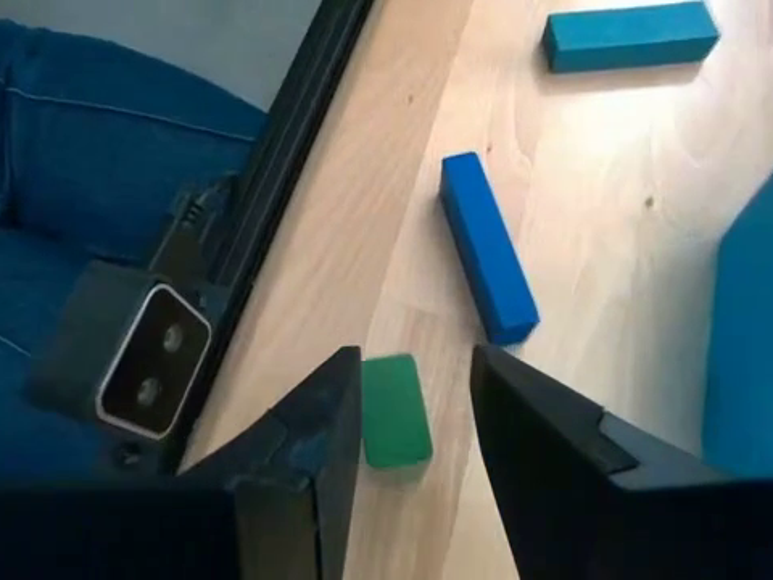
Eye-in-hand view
In the camera view, which way is the shorter blue plastic bar at (628, 37) from the long blue plastic bar at (488, 244): left or right? Format: JSON
Answer:
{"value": "right"}
in the photo, does the shorter blue plastic bar at (628, 37) have to go down or up to get to the long blue plastic bar at (488, 244)? Format: JSON
Answer:
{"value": "down"}
Suppose the gripper extends 0.05 meters forward. Do the fingertips end up beyond the point level with the long blue plastic bar at (488, 244)? Format: JSON
Answer:
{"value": false}
